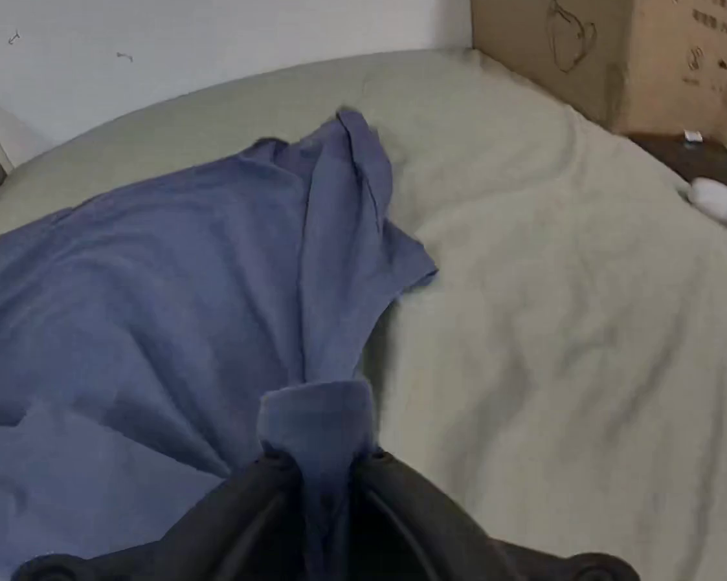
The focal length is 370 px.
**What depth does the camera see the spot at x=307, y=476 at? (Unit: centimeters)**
9.0 centimeters from the camera.

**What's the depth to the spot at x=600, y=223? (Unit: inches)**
Approximately 11.5 inches.

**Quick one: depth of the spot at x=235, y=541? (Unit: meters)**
The depth is 0.059 meters.

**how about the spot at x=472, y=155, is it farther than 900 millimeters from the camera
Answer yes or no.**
No.

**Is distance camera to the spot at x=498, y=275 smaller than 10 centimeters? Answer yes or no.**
No.

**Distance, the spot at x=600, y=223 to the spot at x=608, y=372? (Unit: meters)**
It comes to 0.158 meters.

